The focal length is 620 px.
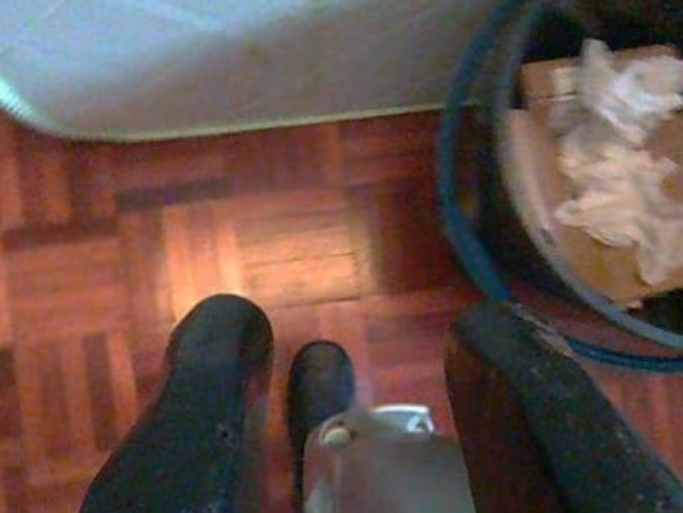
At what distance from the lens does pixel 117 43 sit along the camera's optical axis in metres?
0.474

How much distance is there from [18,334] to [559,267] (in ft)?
1.705

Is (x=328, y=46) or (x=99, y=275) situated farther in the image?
(x=99, y=275)

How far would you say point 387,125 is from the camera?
0.655 metres

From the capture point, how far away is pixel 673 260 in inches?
19.05

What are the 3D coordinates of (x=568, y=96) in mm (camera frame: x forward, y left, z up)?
(492, -176, 124)

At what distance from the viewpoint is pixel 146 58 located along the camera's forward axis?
1.643ft

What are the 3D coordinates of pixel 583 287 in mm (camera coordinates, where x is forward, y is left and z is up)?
(377, -147, -20)

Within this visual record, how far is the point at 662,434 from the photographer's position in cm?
63.5

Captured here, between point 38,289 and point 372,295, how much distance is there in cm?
34.3

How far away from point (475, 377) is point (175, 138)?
60.9 cm

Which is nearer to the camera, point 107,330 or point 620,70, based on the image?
point 620,70

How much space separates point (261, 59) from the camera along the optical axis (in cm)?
52.9

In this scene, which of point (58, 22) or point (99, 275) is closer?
point (58, 22)

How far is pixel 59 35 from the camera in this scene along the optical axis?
0.458 meters

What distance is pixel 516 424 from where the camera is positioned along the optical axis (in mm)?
72

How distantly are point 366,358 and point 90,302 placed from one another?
290 millimetres

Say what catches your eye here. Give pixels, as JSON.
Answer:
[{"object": "bin", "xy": [494, 261]}]
